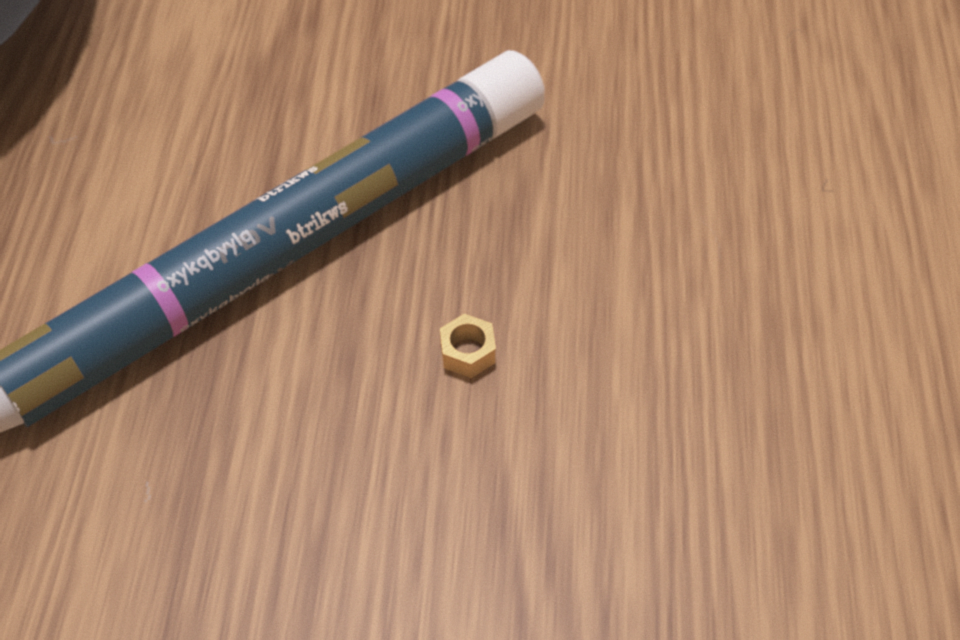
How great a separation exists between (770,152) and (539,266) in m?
0.057

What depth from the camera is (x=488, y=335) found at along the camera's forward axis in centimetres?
22.8

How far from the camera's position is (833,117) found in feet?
0.874

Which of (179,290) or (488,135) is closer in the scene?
(179,290)

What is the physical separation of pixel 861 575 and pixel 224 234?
0.127 metres

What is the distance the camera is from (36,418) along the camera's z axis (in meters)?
0.217

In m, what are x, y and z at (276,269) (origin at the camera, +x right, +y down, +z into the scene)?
(-0.038, -0.010, 0.236)

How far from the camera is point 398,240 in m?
0.247

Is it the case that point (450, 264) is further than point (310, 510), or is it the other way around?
point (450, 264)

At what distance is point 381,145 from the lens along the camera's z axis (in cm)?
24.3

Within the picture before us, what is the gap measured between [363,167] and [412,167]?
1.0 centimetres

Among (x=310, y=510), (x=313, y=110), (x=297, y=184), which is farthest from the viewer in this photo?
(x=313, y=110)

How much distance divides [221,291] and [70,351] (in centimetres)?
2.9

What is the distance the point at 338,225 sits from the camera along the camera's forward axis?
0.240 meters

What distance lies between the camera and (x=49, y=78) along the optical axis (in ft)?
0.897

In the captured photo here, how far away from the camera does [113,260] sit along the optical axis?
244 millimetres

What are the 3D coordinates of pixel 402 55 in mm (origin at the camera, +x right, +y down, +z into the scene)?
(-17, -59, 277)
